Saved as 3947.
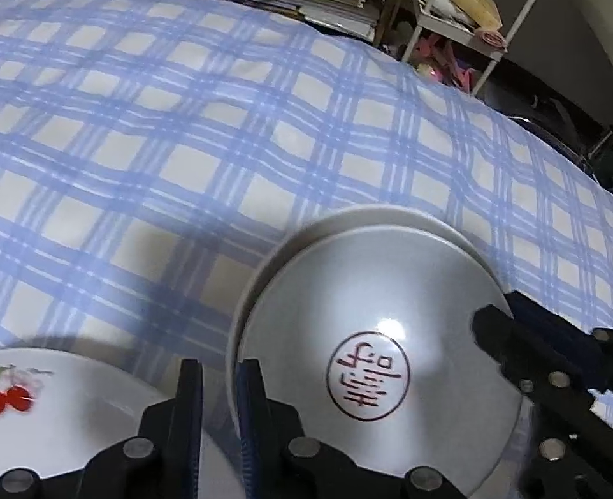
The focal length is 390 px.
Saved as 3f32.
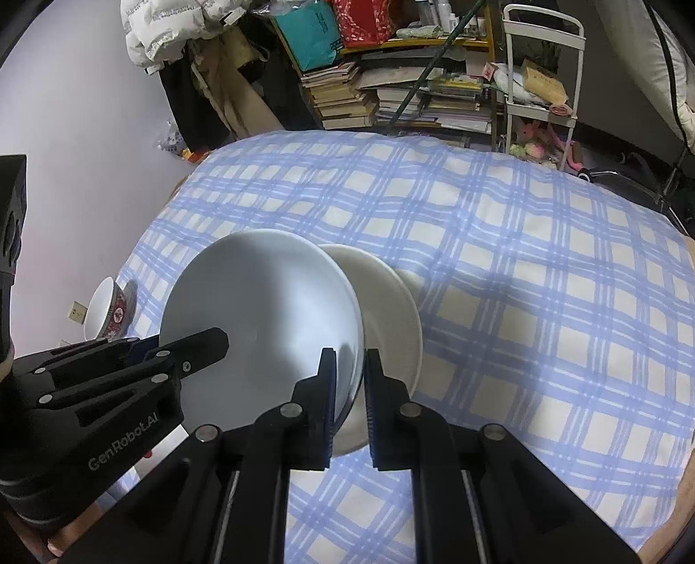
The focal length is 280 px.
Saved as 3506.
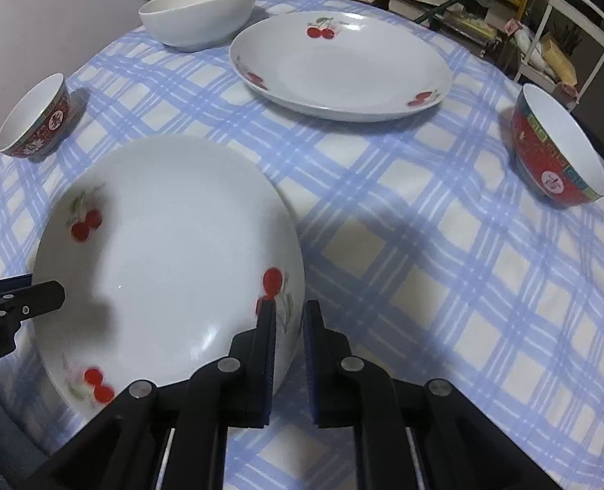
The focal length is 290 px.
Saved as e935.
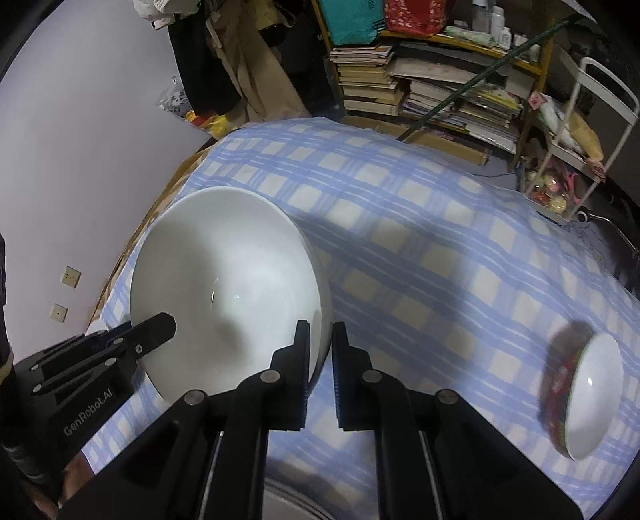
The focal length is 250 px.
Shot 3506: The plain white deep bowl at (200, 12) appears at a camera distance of 19.1 cm.
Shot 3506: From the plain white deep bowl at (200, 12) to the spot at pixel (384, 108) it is 19.4 cm.
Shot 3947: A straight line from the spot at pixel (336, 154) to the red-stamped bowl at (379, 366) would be 15.2 cm long.
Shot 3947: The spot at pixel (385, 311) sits 15.3 cm from the camera.
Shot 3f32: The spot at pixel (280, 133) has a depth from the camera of 45.7 cm.
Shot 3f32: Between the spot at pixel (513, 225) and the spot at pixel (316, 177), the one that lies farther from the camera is the spot at pixel (316, 177).
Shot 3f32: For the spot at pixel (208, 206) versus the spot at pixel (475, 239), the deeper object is the spot at pixel (208, 206).
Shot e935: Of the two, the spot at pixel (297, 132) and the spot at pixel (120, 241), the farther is the spot at pixel (120, 241).
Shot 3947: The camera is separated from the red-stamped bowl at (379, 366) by 15.5 cm.
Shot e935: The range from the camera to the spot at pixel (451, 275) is 18.8 cm.
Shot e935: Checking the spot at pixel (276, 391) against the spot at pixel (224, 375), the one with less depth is the spot at pixel (276, 391).
